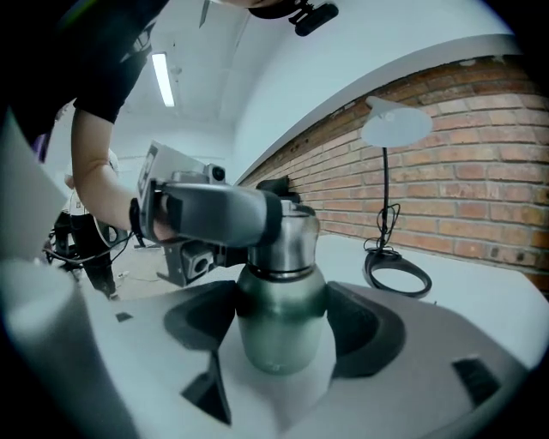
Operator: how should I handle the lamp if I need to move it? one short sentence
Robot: Hold it by the base or lower stem, keep it upright, and watch the loose cable.
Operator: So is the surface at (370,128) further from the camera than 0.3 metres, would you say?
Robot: No
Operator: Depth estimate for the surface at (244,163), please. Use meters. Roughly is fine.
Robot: It's roughly 1.95 metres from the lens.
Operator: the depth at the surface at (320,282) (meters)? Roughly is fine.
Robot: Maybe 0.07 metres.
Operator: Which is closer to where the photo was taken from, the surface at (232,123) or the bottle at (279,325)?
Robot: The bottle at (279,325) is nearer.
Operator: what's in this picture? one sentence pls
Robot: A fisheye wrist view of a green bottle with a silver top between dark gripper fingers, with a second gripper device held by a person reaching its top, and a lamp on a white table by a brick wall.
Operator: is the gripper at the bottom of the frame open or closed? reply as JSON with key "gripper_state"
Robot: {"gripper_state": "open"}
